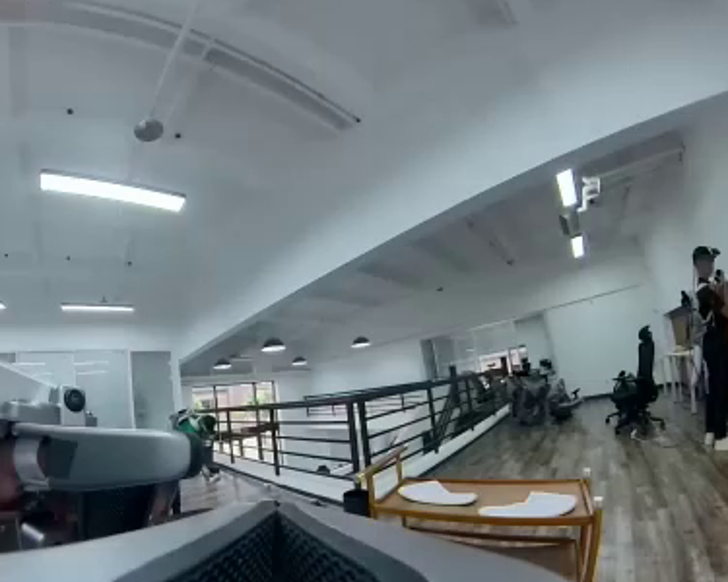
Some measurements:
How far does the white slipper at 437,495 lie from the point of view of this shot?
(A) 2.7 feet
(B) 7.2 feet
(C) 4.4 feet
(A)

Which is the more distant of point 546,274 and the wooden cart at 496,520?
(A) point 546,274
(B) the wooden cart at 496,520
(A)

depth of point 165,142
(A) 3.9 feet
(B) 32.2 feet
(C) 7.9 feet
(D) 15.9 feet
(C)

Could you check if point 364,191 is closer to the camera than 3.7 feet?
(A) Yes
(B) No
(B)

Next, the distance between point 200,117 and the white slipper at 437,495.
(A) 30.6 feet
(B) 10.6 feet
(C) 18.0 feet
(B)

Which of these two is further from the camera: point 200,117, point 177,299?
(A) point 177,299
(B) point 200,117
(A)

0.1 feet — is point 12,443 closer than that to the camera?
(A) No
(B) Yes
(A)

